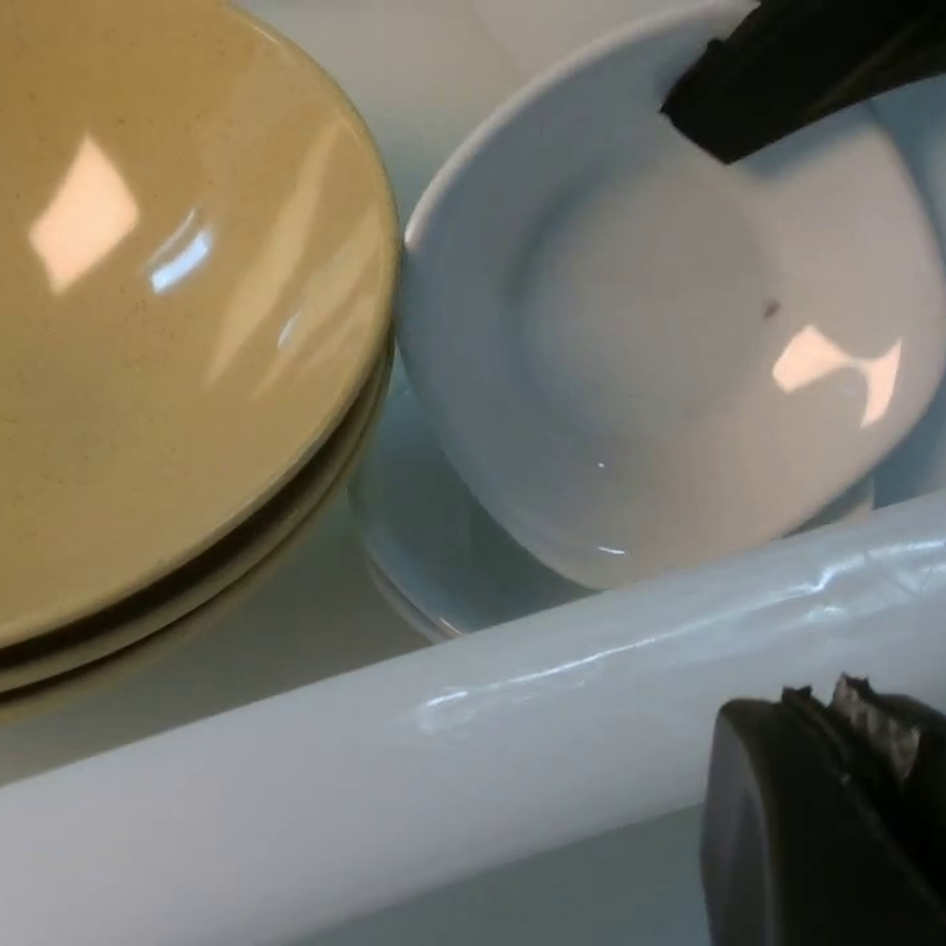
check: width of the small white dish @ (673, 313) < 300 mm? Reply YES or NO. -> YES.
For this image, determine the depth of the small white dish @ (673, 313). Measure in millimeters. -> Roughly 303 mm.
